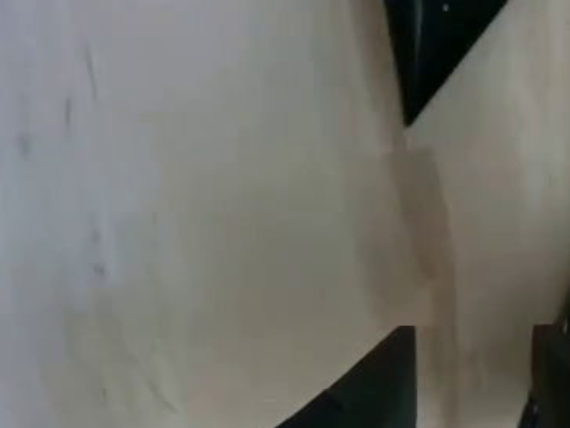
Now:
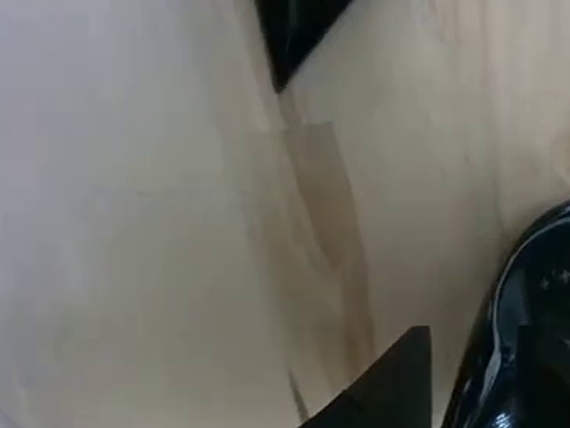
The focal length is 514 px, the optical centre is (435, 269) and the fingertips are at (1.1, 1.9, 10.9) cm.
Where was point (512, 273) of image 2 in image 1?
out of view
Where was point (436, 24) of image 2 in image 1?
[529, 63]
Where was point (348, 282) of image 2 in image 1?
[439, 298]
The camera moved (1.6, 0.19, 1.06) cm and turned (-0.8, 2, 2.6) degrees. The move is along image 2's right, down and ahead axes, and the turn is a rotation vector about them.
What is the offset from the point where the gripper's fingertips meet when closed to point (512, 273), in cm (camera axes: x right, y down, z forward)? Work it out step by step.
Same point in image 1: out of view, so can't triangulate
Depth by eye ≈ 11.7 cm
Right of the camera = (x − centre x) × depth / focal length = (512 − 435) × 11.7 / 514 = 1.8 cm
Down from the camera = (y − centre y) × depth / focal length = (273 − 269) × 11.7 / 514 = 0.1 cm
Offset = (right, down, depth) − fingertips = (1.8, 0.1, 11.7) − (1.1, 1.9, 10.9) = (0.7, -1.8, 0.8) cm
Between the fingers? maybe
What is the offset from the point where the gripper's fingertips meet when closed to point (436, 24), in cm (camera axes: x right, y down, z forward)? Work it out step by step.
Same point in image 1: (529, 63)
Lens distortion: small
With the camera's turn undone = (529, 63) rotated by (0.8, -2, -2.6) degrees = (501, 52)
Disparity in x = 501 − 436 = 65 px
Pixels from centre = 501 − 435 = 66 px
Depth = (focal length × move right − pixels from centre × move ahead) / disparity = (514 × 1.6 − 66 × 1.06) / 65 = (822.4 − 69.96) / 65 = 752.44 / 65 = 11.6 cm
Right of the camera = (x − centre x) × depth / focal length = (436 − 435) × 11.6 / 514 = 0.0 cm
Down from the camera = (y − centre y) × depth / focal length = (24 − 269) × 11.6 / 514 = -5.5 cm
Offset = (right, down, depth) − fingertips = (0.0, -5.5, 11.6) − (1.1, 1.9, 10.9) = (-1.1, -7.4, 0.7) cm
Between the fingers? no
